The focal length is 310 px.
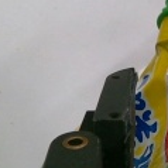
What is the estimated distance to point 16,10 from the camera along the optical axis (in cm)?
36.2

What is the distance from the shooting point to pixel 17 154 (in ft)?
0.86

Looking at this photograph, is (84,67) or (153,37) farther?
(153,37)

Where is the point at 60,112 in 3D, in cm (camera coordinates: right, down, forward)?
(-2.1, 2.7, 29.8)

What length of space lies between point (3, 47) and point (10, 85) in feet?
0.15

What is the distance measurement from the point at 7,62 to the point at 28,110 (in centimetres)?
5.6

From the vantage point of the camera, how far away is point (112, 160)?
7.7 centimetres

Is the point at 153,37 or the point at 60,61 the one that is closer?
the point at 60,61

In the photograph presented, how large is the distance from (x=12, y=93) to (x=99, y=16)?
166 mm

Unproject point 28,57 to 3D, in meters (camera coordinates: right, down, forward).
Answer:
(-0.054, -0.027, 0.328)

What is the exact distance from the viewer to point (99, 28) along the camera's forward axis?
0.39 meters

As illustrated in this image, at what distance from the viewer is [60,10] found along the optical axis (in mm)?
384

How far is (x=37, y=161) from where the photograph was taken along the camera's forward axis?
0.26 metres

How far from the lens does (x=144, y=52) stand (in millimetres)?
385

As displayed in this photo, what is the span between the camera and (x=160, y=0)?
0.47 meters

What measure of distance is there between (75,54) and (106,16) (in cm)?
8.9

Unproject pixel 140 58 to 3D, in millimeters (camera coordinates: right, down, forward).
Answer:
(70, -32, 375)

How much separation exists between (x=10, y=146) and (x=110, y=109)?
0.663 feet

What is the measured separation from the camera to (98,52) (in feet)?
1.18

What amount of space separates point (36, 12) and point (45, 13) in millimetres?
11

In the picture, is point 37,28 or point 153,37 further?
point 153,37
